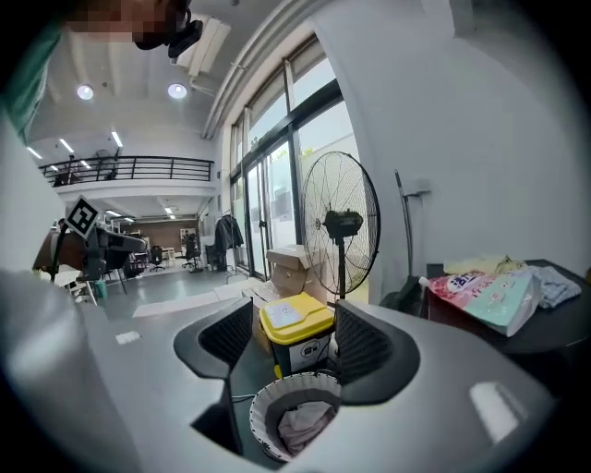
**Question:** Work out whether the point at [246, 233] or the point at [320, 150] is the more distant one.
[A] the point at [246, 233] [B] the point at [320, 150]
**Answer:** A

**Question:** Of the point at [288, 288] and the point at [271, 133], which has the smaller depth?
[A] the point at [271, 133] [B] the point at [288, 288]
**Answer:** B

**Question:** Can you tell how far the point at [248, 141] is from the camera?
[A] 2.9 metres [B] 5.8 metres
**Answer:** A

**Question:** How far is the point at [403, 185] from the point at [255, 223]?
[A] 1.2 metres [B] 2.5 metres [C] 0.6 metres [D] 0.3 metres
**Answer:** B

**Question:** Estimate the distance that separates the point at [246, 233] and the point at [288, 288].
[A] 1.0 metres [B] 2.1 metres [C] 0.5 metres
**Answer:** B

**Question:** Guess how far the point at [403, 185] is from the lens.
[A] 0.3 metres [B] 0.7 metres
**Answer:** B

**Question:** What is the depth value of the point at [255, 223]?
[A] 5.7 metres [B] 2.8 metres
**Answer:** B

